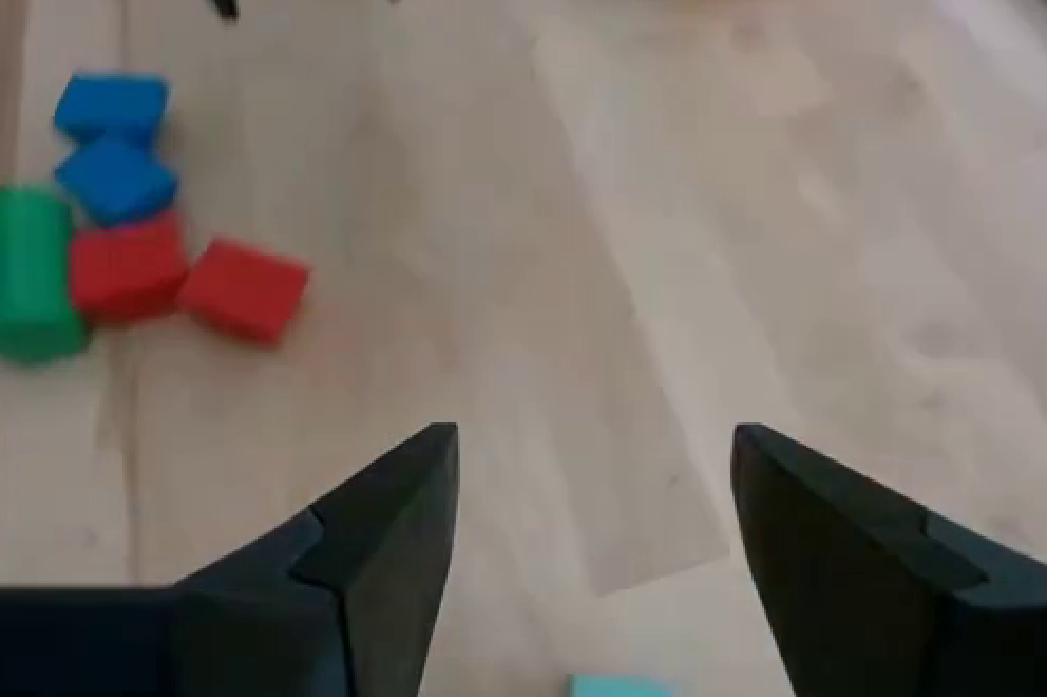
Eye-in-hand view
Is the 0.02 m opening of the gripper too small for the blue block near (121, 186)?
yes

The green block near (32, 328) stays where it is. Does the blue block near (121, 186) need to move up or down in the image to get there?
down

